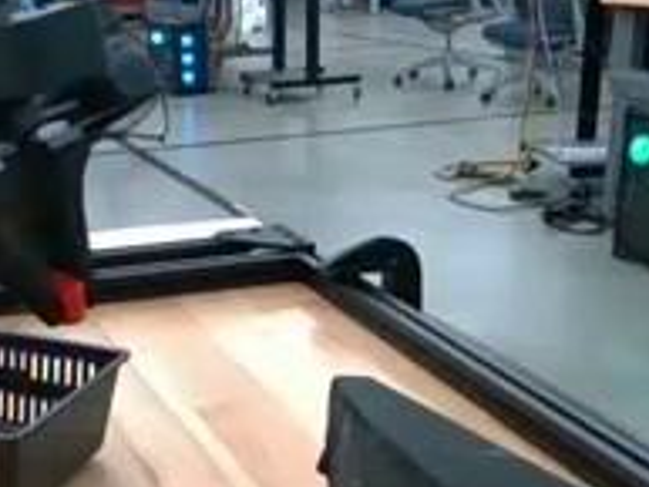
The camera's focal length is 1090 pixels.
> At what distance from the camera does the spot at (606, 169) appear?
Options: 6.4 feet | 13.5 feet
13.5 feet
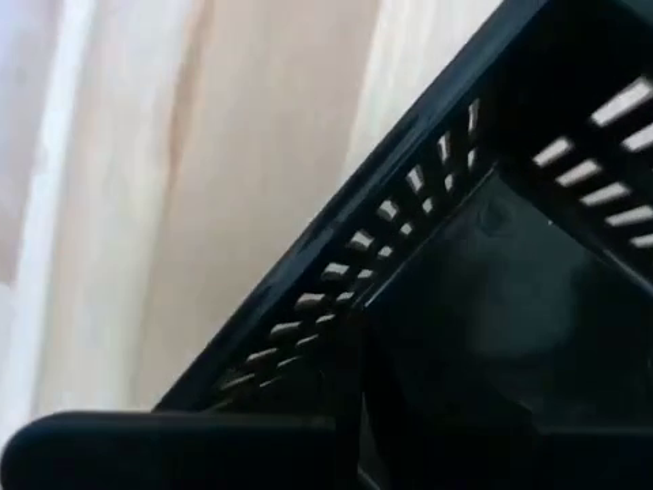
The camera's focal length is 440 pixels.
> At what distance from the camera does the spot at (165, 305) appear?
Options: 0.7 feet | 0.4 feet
0.4 feet
